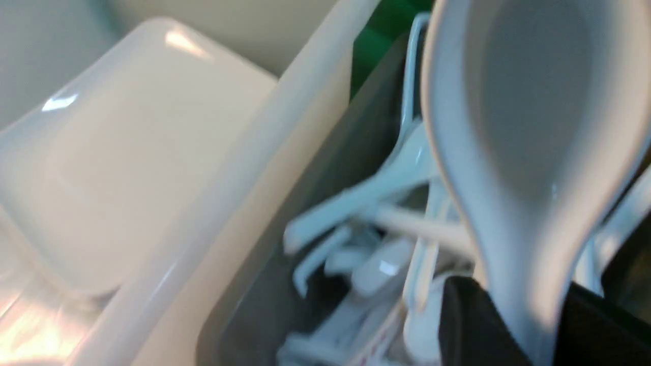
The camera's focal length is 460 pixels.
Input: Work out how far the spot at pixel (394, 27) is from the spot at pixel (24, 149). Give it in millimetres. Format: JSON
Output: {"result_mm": 335}
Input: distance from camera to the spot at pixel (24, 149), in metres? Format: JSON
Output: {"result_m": 0.406}
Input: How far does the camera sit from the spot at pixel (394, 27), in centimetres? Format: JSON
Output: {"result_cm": 34.9}
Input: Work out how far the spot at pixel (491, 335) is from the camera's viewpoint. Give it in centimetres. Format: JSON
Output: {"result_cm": 8.0}
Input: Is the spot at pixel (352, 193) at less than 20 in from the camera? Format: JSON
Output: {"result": true}
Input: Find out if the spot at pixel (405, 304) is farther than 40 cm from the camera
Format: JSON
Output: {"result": false}
